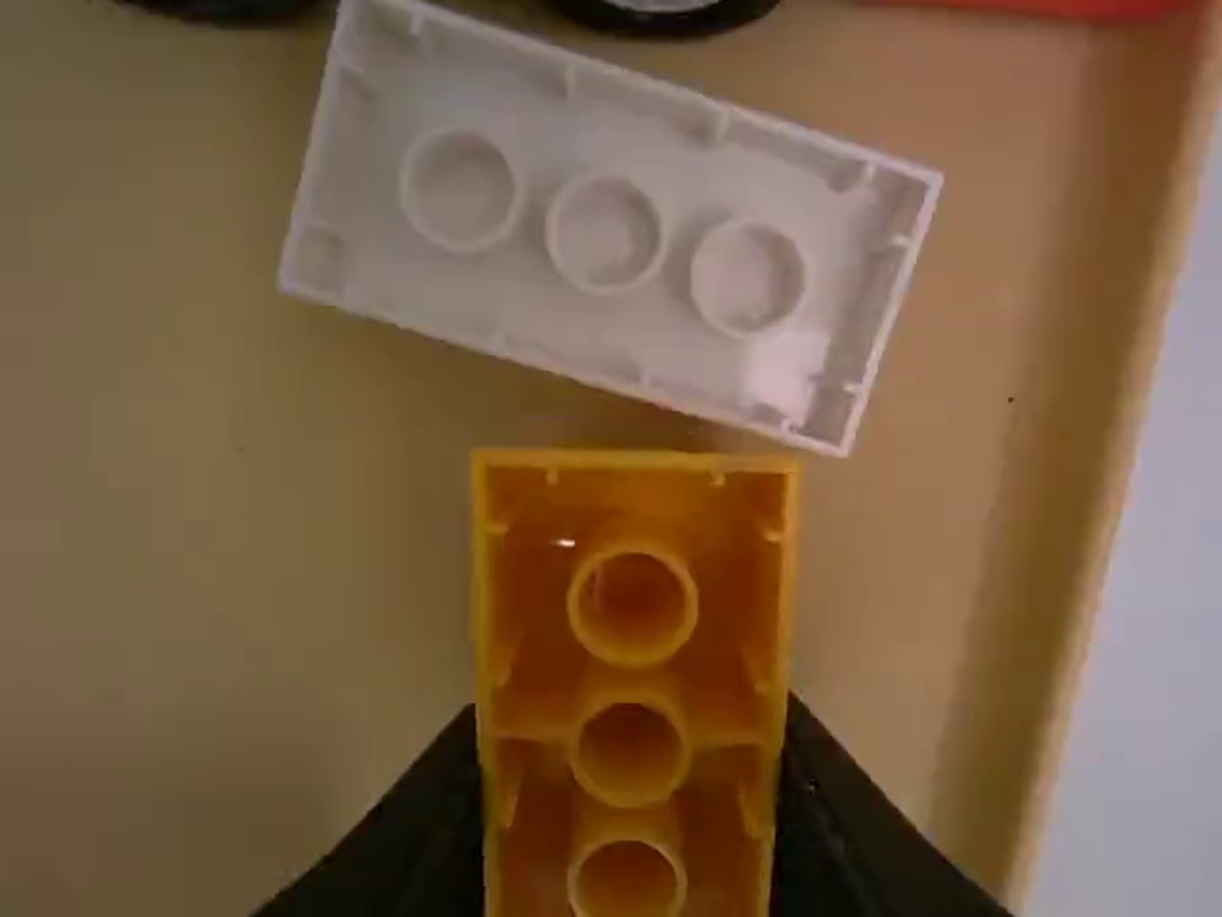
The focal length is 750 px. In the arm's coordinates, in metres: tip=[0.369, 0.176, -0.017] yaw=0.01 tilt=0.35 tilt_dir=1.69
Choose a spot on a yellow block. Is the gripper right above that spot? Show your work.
Yellow block: pixel (631, 688)
Spot straight below the gripper: (631, 736)
Offset right in the image ≈ 0.001 m
Offset up in the image ≈ 0.013 m
Image right, in the arm's axes = (cos(yaw), sin(yaw)) = (cos(0.01), sin(0.01)) = (1.000, 0.010)
Image up, in the arm's axes = (-sin(yaw), cos(yaw)) = (-0.010, 1.000)
Move = offset right × image right + offset up × image up = 0.001 × (1.000, 0.010) + 0.013 × (-0.010, 1.000) = (0.001, 0.013) m
Goal = tip + move = (0.369, 0.176) + (0.001, 0.013) = (0.370, 0.189) m
Distance to move = √(0.001² + 0.013²) = 0.013 m
Lined up (within 0.02 m)? 0.013 < 0.02, so yes
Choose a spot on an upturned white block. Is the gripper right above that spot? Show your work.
Upturned white block: pixel (602, 239)
Spot straight below the gripper: (631, 736)
Offset right in the image ≈ -0.001 m
Offset up in the image ≈ 0.060 m
Image right, in the arm's axes = (cos(yaw), sin(yaw)) = (cos(0.01), sin(0.01)) = (1.000, 0.010)
Image up, in the arm's axes = (-sin(yaw), cos(yaw)) = (-0.010, 1.000)
Move = offset right × image right + offset up × image up = -0.001 × (1.000, 0.010) + 0.060 × (-0.010, 1.000) = (-0.002, 0.060) m
Goal = tip + move = (0.369, 0.176) + (-0.002, 0.060) = (0.367, 0.236) m
Distance to move = √((-0.002)² + 0.060²) = 0.060 m
Lined up (within 0.02 m)? 0.060 ≥ 0.02, so no
